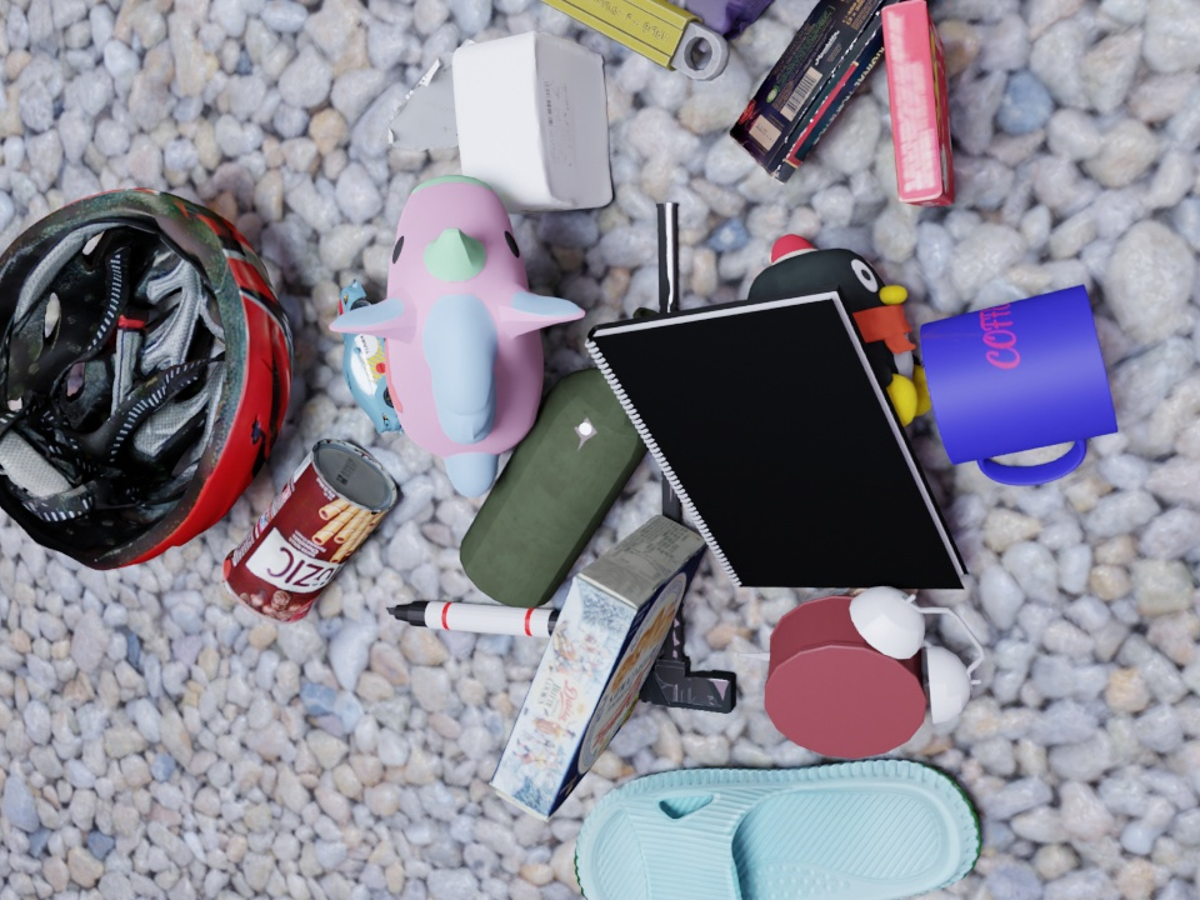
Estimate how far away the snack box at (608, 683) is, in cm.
68.3
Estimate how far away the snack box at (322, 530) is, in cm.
81.1
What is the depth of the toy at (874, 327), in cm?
64.1
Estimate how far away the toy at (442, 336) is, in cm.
64.1
